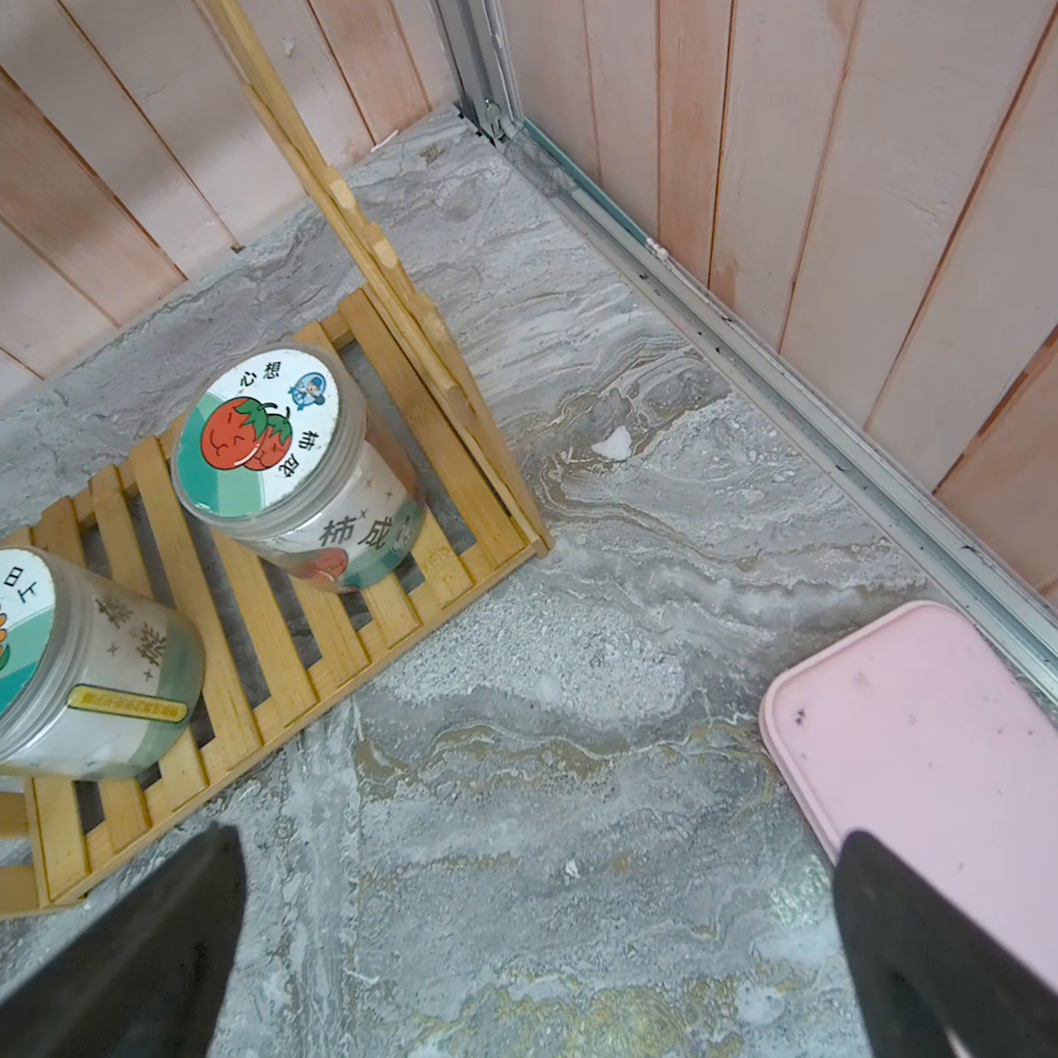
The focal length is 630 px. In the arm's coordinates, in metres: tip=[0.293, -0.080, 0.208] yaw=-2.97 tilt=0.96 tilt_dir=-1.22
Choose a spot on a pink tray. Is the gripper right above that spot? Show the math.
Pink tray: at (1038, 826)
Spot straight below the gripper: (653, 855)
Gap right in the picture ≈ 0.137 m
Gap up in the picture ≈ 0.010 m
Picture right, in the arm's axes = (cos(yaw), sin(yaw)) = (cos(-2.97), sin(-2.97)) = (-0.985, -0.171)
Picture up, in the arm's axes = (-sin(yaw), cos(yaw)) = (0.171, -0.985)
Move = gap right × picture right + gap up × picture up = 0.137 × (-0.985, -0.171) + 0.010 × (0.171, -0.985) = (-0.133, -0.033) m
New position = tip + move = (0.293, -0.080) + (-0.133, -0.033) = (0.160, -0.113) m
Distance to move = √((-0.133)² + (-0.033)²) = 0.137 m
Lined up (within 0.02 m)? 0.137 ≥ 0.02, so no
